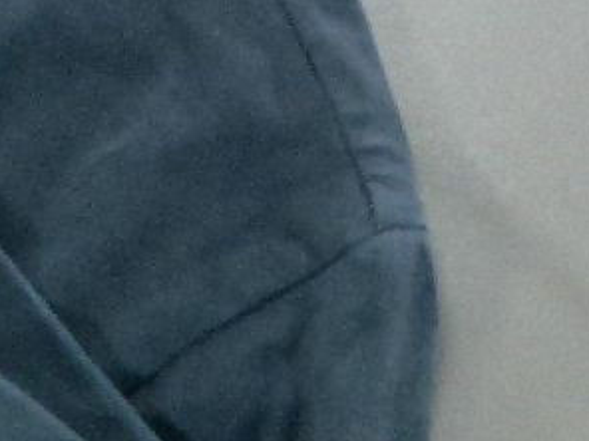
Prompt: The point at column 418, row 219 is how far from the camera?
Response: 6.4 inches

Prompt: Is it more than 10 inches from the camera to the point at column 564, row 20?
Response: nope

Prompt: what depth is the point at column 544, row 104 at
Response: 6.6 inches

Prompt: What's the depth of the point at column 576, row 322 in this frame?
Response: 6.5 inches

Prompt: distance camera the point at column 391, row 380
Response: 6.3 inches

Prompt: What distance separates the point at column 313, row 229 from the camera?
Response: 6.4 inches

